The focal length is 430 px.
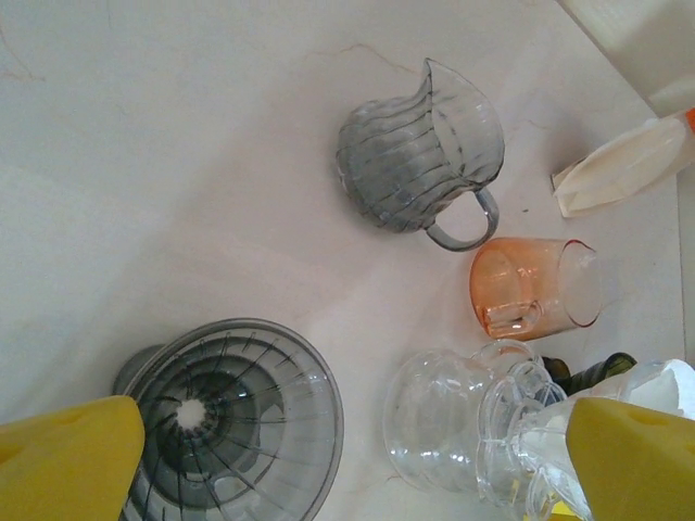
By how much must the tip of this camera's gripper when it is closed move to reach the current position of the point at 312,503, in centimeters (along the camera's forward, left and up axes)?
(10.9, 1.9, -8.1)

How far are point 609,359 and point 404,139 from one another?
276 mm

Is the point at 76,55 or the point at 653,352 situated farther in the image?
the point at 653,352

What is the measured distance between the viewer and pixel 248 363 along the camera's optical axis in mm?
222

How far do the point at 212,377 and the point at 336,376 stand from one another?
104mm

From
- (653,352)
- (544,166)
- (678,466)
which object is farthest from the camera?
(653,352)

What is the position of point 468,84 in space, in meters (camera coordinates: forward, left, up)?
(0.298, -0.085, 0.124)

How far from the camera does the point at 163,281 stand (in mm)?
250

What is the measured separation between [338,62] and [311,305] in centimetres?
20.1

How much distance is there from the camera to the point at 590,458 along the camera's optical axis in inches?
3.36

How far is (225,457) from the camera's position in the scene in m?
0.230

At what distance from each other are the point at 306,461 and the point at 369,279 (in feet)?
0.509

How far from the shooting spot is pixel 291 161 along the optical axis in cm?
31.2

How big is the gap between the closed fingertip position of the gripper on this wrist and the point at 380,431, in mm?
251

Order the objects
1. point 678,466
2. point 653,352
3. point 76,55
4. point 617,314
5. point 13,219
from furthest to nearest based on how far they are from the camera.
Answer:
point 653,352, point 617,314, point 76,55, point 13,219, point 678,466

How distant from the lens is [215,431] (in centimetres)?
24.5

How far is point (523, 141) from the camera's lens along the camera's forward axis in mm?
497

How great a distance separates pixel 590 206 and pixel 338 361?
0.384 meters

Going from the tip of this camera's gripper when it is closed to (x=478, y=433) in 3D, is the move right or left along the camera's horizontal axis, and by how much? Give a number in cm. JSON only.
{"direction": "right", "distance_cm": 8.0}

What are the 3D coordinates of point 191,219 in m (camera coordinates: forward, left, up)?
(0.265, 0.097, 0.025)

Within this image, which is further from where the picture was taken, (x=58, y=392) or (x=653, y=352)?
(x=653, y=352)

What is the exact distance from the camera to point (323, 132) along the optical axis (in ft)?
1.087

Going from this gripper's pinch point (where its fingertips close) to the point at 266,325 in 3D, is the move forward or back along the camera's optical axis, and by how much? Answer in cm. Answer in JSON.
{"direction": "forward", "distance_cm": 10.6}

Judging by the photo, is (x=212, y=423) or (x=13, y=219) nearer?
(x=13, y=219)

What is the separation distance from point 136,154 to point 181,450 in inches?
6.71

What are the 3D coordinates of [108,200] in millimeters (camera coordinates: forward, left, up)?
(239, 135, 34)

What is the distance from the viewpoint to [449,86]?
298mm
